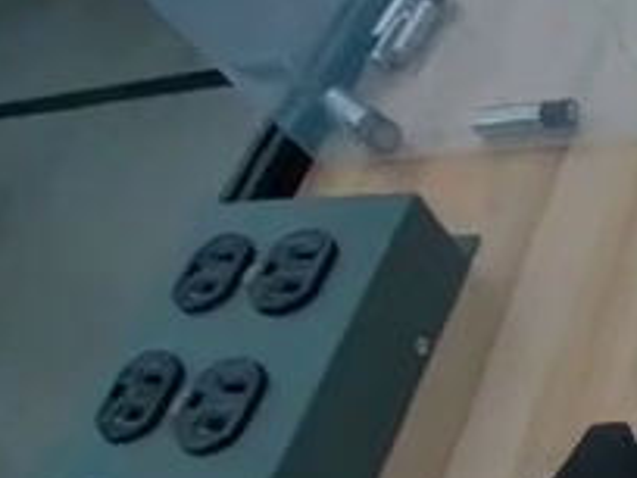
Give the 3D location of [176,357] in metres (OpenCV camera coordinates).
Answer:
(-0.045, 0.040, 0.348)

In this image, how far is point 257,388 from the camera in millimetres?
311

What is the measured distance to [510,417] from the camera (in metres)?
0.30

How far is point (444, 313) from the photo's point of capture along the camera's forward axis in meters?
0.34

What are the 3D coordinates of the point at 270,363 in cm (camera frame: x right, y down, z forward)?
(-1.4, 3.9, 32.0)

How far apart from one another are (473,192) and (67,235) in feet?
7.11

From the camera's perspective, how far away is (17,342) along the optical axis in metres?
2.28

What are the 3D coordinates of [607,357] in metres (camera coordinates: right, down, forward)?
(0.087, 0.036, 0.293)

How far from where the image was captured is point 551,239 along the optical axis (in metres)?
0.34

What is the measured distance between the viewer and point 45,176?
273.5cm

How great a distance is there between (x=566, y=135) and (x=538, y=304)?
0.242 ft

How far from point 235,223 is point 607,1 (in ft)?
0.51

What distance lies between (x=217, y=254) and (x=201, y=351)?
0.131 feet

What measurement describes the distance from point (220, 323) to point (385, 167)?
113 mm

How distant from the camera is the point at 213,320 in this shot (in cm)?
35.1

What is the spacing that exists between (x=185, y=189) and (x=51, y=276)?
1.185 feet

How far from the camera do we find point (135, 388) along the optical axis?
13.71 inches

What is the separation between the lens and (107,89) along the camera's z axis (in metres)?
2.88
